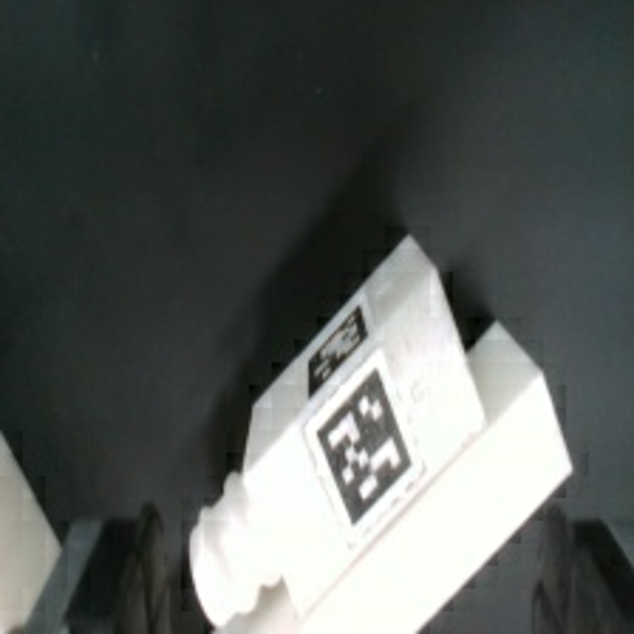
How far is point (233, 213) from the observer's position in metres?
0.141

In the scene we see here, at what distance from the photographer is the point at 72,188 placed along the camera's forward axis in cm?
13.7

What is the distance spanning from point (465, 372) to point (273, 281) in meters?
0.061

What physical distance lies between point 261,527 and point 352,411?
0.032 metres

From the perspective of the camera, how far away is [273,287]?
0.475 feet

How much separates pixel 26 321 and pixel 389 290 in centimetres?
11.4

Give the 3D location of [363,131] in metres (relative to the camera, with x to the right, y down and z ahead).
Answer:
(0.013, -0.032, 0.139)

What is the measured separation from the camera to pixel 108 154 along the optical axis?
5.37 inches

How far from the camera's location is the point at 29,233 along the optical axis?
0.455ft

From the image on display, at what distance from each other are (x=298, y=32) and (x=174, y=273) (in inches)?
2.26

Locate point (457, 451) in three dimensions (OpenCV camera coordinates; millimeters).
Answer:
(37, 22, 123)

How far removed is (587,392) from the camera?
0.509 ft

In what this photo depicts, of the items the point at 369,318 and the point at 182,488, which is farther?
the point at 182,488

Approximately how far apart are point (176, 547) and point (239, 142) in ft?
0.263

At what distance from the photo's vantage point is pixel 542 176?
144 millimetres

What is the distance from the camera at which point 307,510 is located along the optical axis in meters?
0.124

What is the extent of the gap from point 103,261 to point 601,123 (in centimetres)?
15.9

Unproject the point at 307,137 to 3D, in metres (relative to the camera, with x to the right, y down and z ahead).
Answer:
(-0.004, -0.031, 0.139)

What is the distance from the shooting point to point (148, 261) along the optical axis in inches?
5.57
